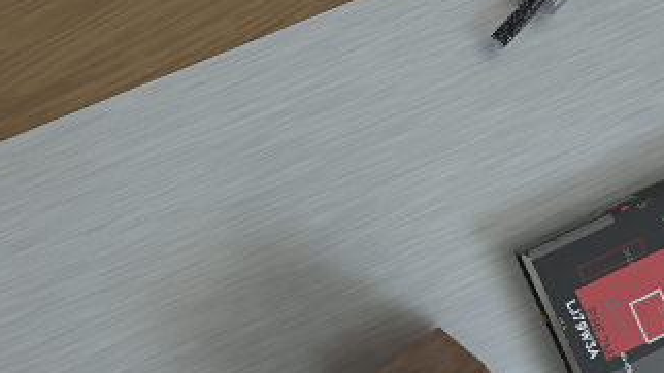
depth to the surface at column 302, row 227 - 0.322 meters
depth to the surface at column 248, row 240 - 0.321 meters
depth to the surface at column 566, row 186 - 0.326 meters
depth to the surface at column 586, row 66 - 0.328 meters
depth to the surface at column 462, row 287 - 0.323 meters
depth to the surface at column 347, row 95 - 0.324 meters
